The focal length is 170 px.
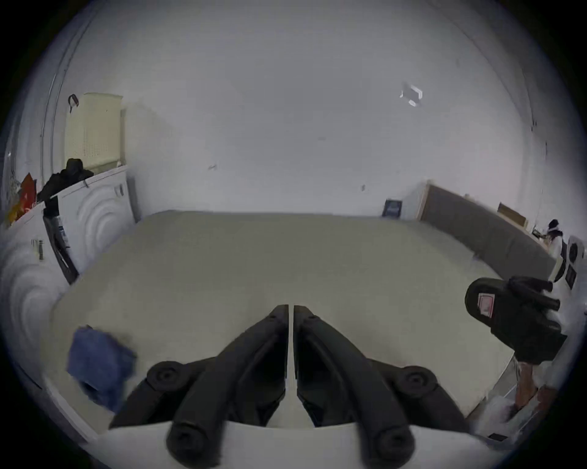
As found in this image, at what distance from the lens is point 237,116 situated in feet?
2.602

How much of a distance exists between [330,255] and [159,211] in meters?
1.099

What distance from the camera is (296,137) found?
893 millimetres

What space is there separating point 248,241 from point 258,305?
0.350 m

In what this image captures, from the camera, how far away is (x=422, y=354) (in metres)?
0.279

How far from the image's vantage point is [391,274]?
0.573m

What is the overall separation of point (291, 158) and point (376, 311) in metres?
0.881

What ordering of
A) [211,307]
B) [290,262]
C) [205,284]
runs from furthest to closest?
[290,262] → [205,284] → [211,307]

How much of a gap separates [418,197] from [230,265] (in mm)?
1499

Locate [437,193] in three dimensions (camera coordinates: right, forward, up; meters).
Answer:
(1.003, 0.923, 0.294)

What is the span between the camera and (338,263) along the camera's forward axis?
62.1 centimetres

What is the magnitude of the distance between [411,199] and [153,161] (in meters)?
1.917

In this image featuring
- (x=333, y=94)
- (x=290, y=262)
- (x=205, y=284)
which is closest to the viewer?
(x=205, y=284)

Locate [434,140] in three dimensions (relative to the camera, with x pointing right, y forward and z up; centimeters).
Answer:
(120.0, 101.1, 81.4)

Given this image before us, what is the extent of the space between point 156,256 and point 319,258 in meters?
0.630

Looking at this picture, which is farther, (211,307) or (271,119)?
(271,119)

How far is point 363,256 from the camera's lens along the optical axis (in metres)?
0.684

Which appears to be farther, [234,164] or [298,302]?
[234,164]

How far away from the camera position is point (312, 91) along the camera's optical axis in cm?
78.0

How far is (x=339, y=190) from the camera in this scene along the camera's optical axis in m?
1.082

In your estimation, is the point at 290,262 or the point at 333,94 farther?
the point at 333,94

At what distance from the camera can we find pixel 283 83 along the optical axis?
738 mm

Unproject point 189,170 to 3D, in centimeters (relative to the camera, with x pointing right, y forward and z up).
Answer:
(-62.6, 87.4, 38.7)
